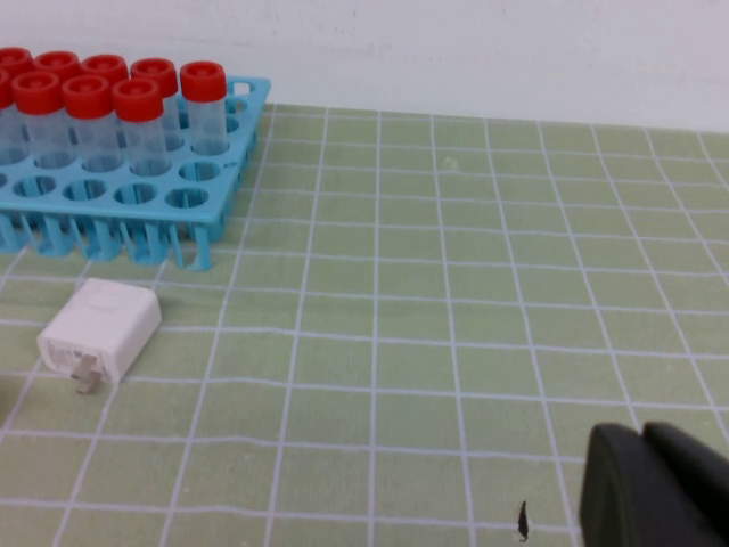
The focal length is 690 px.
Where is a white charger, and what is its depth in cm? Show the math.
Position in the image: (101, 332)
Edge pixels: (66, 375), (133, 286)
Span in pixels = sqrt((133 - 66)**2 + (375 - 286)**2) = 111 px
Actual span ~ 6.0 cm
Distance = focal length * actual span / span in pixels = 690 * 6.0 / 111 = 37.3 cm
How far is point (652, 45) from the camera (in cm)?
58.4
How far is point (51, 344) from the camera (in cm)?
37.2
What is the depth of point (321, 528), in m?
0.324
